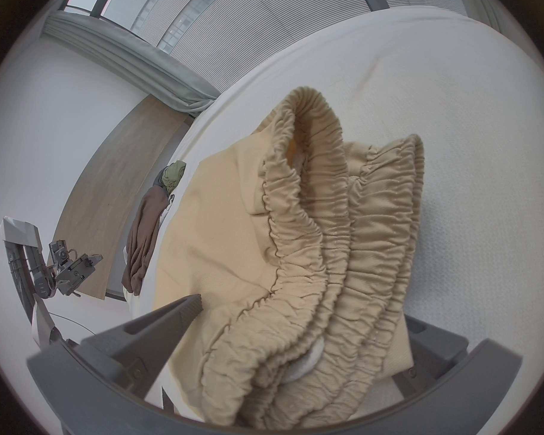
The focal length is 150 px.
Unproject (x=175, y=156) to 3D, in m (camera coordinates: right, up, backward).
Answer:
(-0.580, 0.369, -0.798)

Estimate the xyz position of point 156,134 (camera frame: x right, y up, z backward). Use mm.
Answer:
(-837, 608, -882)

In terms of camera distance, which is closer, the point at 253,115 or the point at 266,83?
the point at 253,115

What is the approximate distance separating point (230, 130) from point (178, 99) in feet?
3.69

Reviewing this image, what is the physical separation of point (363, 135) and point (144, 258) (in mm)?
535

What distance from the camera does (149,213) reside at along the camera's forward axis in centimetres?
41.7

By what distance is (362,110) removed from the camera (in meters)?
0.10

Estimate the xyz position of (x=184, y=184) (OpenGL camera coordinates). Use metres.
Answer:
(-0.231, 0.088, -0.370)

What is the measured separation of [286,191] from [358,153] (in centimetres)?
5.9

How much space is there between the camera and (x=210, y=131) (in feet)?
1.43

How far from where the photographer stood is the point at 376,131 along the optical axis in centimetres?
9.0

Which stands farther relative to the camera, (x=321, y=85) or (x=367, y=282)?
(x=321, y=85)

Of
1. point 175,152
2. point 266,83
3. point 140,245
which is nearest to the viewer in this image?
point 266,83

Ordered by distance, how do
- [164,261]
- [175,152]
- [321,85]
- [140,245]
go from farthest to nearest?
[175,152] → [140,245] → [321,85] → [164,261]

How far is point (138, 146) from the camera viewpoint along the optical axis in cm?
77.9

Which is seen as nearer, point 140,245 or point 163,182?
point 140,245

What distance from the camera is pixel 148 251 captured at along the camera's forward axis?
0.36 metres

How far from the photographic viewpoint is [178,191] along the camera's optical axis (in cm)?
39.6

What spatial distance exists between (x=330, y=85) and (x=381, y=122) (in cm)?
11.0

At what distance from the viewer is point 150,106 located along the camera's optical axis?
83.9 cm

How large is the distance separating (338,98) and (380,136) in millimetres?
79

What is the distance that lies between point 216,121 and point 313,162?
53.2cm

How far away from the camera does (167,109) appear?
946 mm
